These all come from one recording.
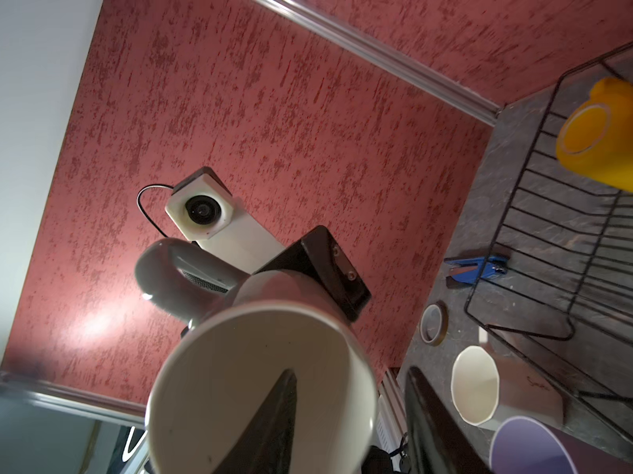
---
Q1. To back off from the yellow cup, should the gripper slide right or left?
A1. Left

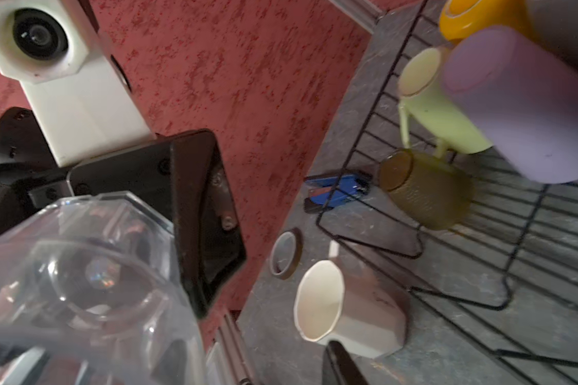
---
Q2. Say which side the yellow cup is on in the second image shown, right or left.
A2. Right

